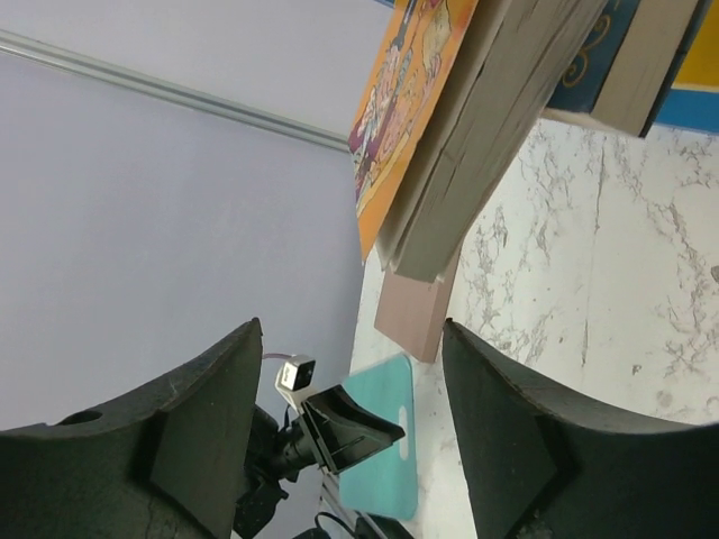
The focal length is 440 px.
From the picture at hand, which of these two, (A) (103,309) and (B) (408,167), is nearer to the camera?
(B) (408,167)

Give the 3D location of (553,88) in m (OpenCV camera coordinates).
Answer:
(0.051, -0.048, 0.114)

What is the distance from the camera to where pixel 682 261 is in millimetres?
358

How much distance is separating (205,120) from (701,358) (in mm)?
896

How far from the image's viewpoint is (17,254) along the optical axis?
2.579ft

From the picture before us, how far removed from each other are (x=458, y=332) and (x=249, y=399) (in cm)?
6.6

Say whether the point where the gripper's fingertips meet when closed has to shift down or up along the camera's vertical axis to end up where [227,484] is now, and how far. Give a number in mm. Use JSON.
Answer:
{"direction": "down", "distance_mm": 33}

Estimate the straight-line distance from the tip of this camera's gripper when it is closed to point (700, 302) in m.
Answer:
0.332

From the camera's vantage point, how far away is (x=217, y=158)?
35.94 inches

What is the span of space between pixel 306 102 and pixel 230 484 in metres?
0.843

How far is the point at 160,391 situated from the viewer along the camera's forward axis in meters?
0.089

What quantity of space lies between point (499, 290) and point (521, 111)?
18.44 inches

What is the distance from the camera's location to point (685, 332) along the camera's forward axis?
34.7 cm

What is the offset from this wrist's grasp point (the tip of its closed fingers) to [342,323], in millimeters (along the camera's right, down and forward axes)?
(-34, 102, 864)

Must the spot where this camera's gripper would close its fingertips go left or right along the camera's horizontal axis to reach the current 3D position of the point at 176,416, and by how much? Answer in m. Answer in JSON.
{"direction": "left", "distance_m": 0.031}

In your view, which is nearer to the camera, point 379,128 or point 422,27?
point 422,27

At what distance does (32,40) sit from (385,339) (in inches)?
32.91

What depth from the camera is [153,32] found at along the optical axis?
2.301ft

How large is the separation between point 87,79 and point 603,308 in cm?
94.2

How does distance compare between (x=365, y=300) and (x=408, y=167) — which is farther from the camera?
(x=365, y=300)

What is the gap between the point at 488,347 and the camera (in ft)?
0.388

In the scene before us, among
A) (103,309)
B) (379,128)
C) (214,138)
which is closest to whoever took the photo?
(379,128)

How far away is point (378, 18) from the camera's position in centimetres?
58.6

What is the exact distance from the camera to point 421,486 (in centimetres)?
63.9

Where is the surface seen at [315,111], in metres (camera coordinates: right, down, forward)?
(-0.086, -0.324, 0.892)

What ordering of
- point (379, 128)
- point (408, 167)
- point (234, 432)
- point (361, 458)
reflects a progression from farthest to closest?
1. point (361, 458)
2. point (379, 128)
3. point (408, 167)
4. point (234, 432)

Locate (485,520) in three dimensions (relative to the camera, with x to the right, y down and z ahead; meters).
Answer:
(0.030, 0.059, 0.102)
